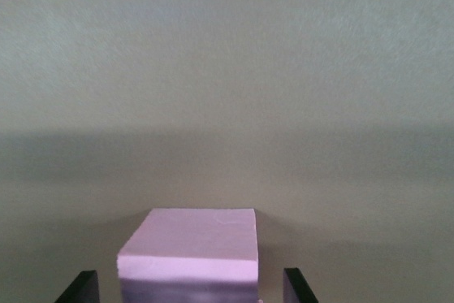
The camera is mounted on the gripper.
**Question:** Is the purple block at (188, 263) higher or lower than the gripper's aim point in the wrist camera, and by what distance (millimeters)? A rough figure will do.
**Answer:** up 20 millimetres

